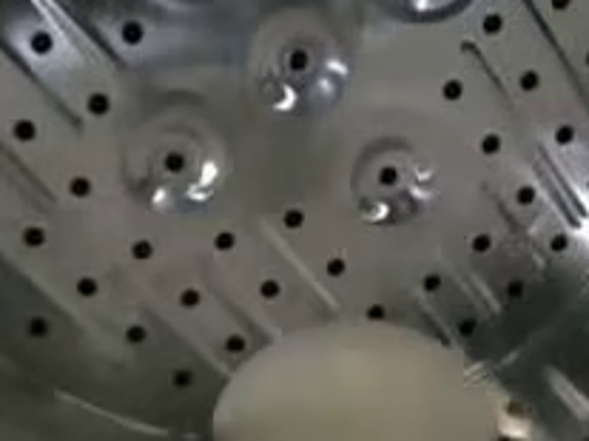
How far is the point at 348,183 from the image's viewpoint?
1.050ft

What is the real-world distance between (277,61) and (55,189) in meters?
0.08

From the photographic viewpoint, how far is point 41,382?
32.8 cm

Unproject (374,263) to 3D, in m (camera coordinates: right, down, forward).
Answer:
(0.028, 0.015, 0.333)

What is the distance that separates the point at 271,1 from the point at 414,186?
0.08 meters

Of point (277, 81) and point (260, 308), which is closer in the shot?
point (277, 81)

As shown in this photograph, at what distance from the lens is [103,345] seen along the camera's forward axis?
1.078 feet

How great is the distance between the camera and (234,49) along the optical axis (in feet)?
0.97

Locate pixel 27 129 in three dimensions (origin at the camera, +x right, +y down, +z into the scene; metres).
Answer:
(-0.083, -0.028, 0.296)

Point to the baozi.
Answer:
(354, 439)

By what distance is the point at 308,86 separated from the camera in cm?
30.6

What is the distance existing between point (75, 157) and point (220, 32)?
0.06 metres

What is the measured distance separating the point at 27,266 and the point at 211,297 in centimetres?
6.3

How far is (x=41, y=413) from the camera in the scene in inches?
12.47

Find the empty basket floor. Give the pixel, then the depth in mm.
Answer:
(274, 83), 303 mm

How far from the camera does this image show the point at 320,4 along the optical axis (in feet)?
0.97

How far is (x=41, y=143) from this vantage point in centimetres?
29.8
